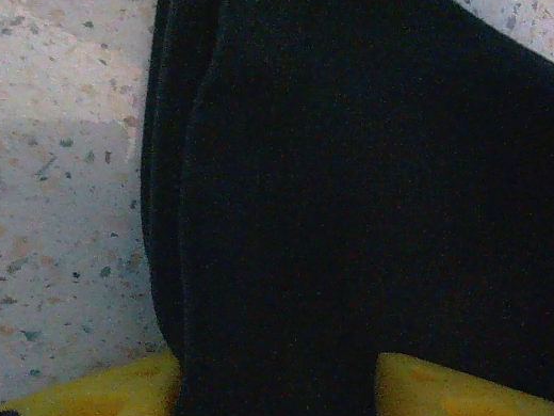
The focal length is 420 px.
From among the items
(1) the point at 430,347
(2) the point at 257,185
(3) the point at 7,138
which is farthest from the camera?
(1) the point at 430,347

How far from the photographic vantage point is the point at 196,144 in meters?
0.086

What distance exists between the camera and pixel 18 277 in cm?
7.5

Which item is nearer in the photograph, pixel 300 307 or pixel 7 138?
pixel 7 138

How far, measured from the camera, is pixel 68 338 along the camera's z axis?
0.262ft

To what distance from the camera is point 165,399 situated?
7.0 centimetres

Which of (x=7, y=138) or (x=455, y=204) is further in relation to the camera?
(x=455, y=204)

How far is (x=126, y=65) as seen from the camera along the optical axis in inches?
3.22

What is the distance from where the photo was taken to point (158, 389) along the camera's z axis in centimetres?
7.0

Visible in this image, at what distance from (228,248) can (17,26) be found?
2.21 inches

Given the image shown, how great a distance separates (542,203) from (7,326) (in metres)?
0.161

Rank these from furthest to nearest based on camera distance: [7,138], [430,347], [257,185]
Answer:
[430,347]
[257,185]
[7,138]

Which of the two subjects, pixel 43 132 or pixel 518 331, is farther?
pixel 518 331

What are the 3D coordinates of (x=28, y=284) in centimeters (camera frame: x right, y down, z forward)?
(-4.6, 1.4, 7.6)

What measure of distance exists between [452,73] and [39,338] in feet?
0.404

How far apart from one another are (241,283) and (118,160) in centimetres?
3.7

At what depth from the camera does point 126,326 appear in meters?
0.085

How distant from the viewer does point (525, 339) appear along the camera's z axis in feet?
0.468

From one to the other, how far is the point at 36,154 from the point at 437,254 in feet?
0.348

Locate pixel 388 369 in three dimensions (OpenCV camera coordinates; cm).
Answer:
(2.2, 3.2, 8.1)

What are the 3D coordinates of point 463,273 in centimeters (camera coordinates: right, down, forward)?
(5.9, 2.1, 12.9)

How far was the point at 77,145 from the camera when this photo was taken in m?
0.079

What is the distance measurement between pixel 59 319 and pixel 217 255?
0.108ft
